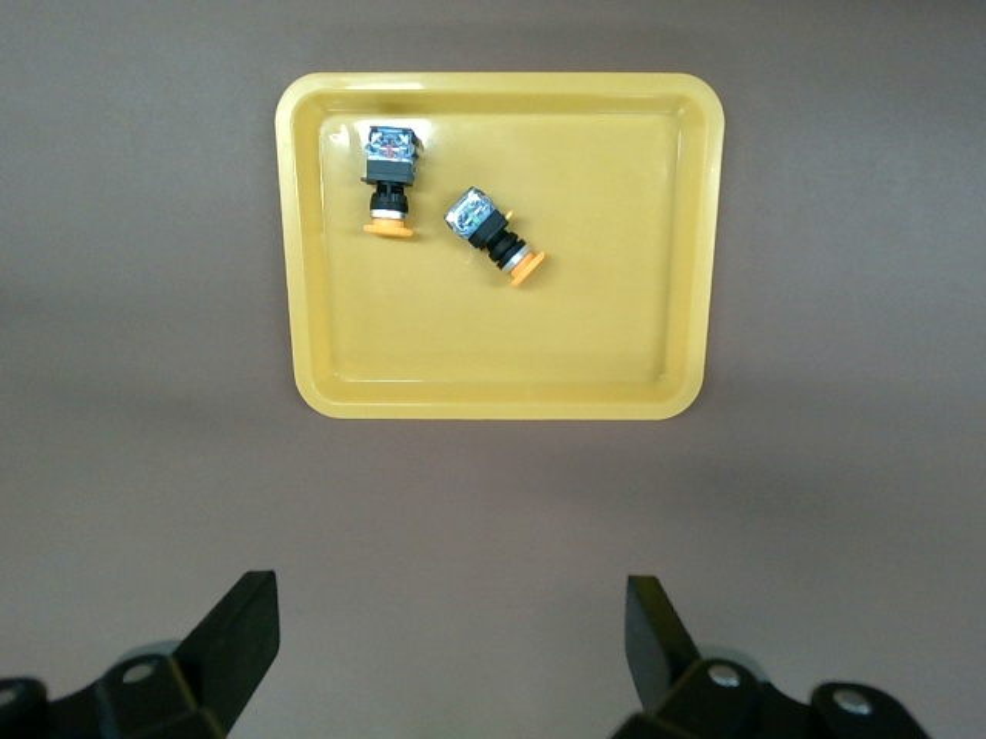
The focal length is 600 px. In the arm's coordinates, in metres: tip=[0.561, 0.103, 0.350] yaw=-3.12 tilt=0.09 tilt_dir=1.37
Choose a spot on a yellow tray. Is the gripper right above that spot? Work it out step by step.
Yellow tray: at (493, 339)
Where the gripper would land: (488, 356)
Gap right in the picture ≈ 0.004 m
Gap up in the picture ≈ 0.015 m
Picture right, in the arm's axes = (cos(yaw), sin(yaw)) = (cos(-3.12), sin(-3.12)) = (-1.000, -0.022)
Picture up, in the arm's axes = (-sin(yaw), cos(yaw)) = (0.022, -1.000)
Move = gap right × picture right + gap up × picture up = 0.004 × (-1.000, -0.022) + 0.015 × (0.022, -1.000) = (-0.004, -0.015) m
New position = tip + move = (0.561, 0.103) + (-0.004, -0.015) = (0.557, 0.088) m
Length of the move = √((-0.004)² + (-0.015)²) = 0.016 m
Lined up (within 0.02 m)? 0.016 < 0.02, so yes
